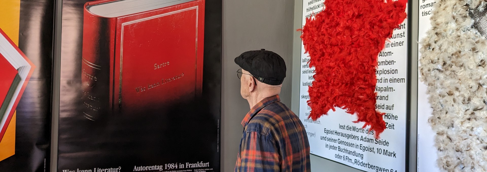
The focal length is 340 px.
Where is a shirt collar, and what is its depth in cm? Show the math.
Location: (258, 108)
Edges: (240, 123), (278, 94)
Apparent size = sqrt((278 - 240)^2 + (123 - 94)^2) = 48 px
Physical size: about 22.7 cm
Depth = focal length * physical size / apparent size = 340 * 22.7 / 48 = 160.8 cm
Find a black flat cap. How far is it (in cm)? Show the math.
Location: (263, 66)
Edges: (238, 56), (285, 75)
Apparent size = sqrt((285 - 238)^2 + (75 - 56)^2) = 51 px
Physical size: about 24.6 cm
Depth = focal length * physical size / apparent size = 340 * 24.6 / 51 = 164.0 cm
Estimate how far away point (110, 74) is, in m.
2.27
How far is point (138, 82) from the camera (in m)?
2.33
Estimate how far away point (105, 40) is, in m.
2.26
